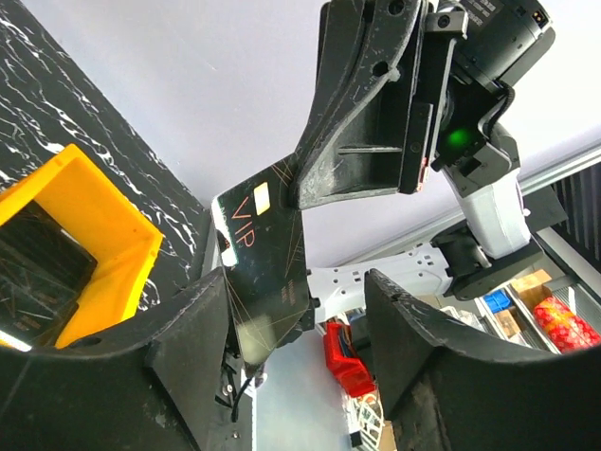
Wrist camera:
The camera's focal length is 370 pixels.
* **distance camera to the black glossy credit card at (266, 268):** 152 mm
* **depth at the spot at pixel (512, 311):** 2801 mm
* **the spot at pixel (246, 49) depth estimate:** 598 mm
* **measured distance the spot at pixel (246, 49) to the black glossy credit card at (266, 268):** 544 mm
